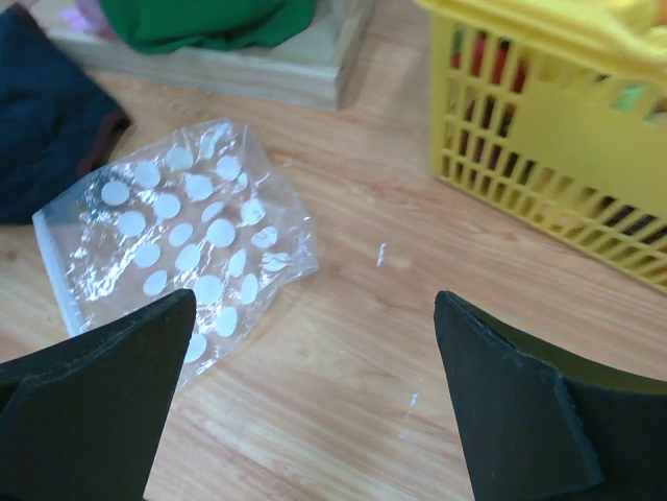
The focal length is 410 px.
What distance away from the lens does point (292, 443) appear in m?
0.355

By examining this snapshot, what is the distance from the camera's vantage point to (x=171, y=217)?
0.456 m

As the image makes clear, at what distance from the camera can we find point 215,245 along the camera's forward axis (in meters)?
0.426

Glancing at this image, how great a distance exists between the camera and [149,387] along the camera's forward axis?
0.370ft

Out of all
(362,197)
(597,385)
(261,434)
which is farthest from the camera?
(362,197)

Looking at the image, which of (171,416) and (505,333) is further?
(171,416)

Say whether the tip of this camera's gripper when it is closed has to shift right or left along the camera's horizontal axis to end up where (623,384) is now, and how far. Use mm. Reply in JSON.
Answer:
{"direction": "right", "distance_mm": 55}

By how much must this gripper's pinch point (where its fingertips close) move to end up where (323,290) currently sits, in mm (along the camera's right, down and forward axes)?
(-1, 23, 261)

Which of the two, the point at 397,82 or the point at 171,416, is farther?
the point at 397,82

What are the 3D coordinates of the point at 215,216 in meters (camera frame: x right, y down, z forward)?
(-0.126, -0.034, 0.443)

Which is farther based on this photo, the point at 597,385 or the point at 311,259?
the point at 311,259

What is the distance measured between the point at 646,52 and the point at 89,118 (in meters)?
0.554

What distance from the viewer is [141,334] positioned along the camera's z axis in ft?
0.354

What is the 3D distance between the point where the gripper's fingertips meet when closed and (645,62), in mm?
205

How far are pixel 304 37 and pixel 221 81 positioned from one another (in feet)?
0.443

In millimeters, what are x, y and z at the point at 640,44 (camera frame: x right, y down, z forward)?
(150, -99, 195)

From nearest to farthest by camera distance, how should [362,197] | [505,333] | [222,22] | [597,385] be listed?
1. [597,385]
2. [505,333]
3. [362,197]
4. [222,22]

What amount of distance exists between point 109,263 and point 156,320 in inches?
14.88

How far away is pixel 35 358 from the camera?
8.3 cm

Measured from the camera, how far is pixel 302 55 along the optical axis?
1.766ft

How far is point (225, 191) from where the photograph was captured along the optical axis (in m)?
0.451

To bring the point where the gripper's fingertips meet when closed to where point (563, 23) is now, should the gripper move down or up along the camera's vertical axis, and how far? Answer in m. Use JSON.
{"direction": "up", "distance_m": 0.137}

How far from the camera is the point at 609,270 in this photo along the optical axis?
1.287 ft

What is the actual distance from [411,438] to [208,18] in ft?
1.709

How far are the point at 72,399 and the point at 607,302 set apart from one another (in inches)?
17.15

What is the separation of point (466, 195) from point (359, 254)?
0.443ft

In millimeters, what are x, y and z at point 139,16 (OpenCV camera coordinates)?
(-212, -256, 444)
